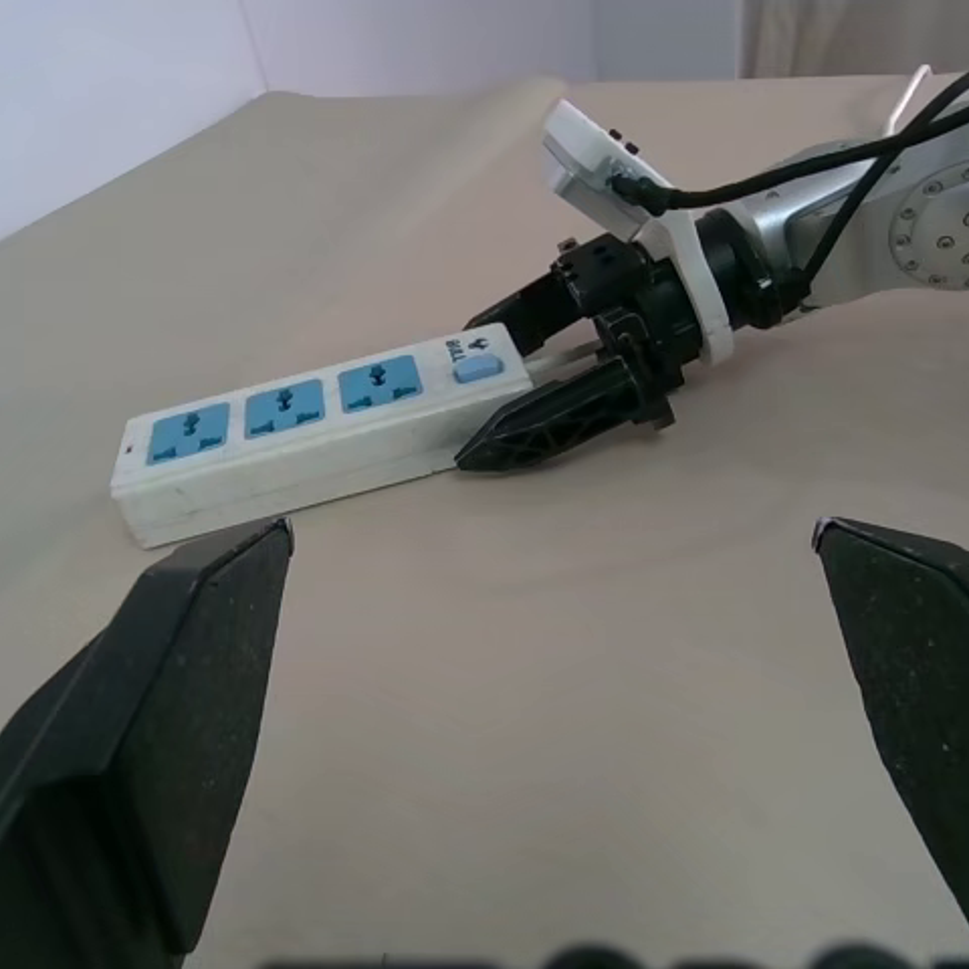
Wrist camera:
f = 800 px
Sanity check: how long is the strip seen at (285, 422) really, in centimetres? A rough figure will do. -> 18
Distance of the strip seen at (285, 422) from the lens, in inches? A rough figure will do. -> 13
